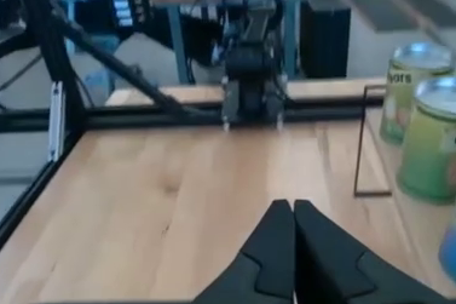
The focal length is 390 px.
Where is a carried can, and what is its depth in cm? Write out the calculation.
Location: (420, 62)
Opposite edges: (382, 117), (437, 44)
Span in the image = √((437 − 382)² + (117 − 44)²) = 91 px
Actual span ≈ 9.6 cm
Depth = focal length × actual span ÷ span in the image = 390 × 9.6 ÷ 91 = 41.1 cm
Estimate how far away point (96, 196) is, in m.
0.634
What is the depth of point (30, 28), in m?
0.686
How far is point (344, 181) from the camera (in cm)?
63.4
